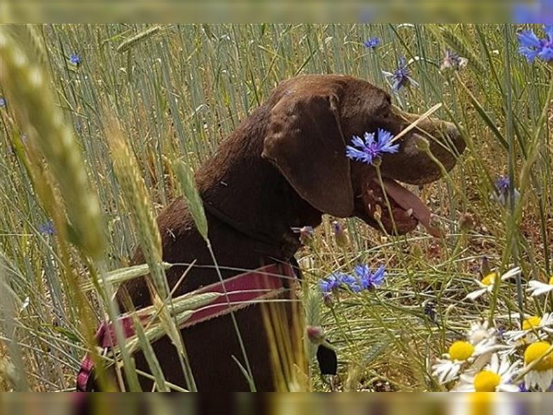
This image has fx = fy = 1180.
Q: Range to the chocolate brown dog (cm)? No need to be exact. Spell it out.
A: One hundred fifty-seven centimetres.
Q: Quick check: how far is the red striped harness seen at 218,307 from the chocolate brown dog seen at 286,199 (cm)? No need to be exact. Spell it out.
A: Nineteen centimetres.
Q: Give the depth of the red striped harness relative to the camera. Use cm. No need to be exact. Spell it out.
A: One hundred forty-seven centimetres.
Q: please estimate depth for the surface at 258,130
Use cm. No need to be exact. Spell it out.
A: One hundred fifty-seven centimetres.
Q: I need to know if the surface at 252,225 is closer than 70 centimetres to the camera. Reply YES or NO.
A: NO.
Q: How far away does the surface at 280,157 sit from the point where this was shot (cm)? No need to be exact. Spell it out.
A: One hundred fifty-three centimetres.
